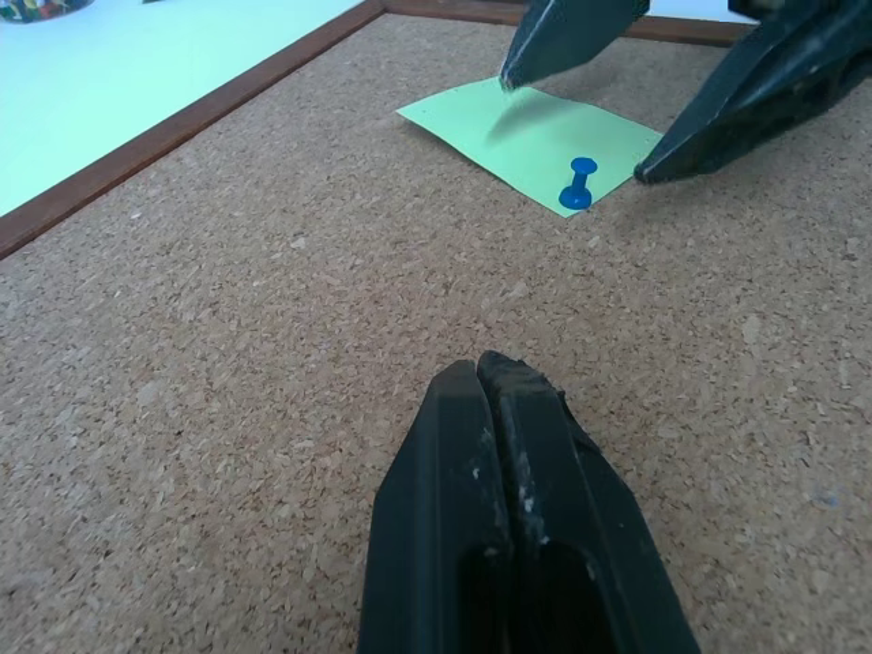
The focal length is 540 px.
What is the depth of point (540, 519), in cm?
5.9
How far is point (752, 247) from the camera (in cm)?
12.7
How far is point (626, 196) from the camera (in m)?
0.14
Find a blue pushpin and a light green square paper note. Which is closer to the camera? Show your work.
Blue pushpin: pixel (577, 198), depth ≈ 14.3 cm
Light green square paper note: pixel (525, 135), depth ≈ 17.0 cm
Comparison: 14.3 < 17.0
Answer: blue pushpin
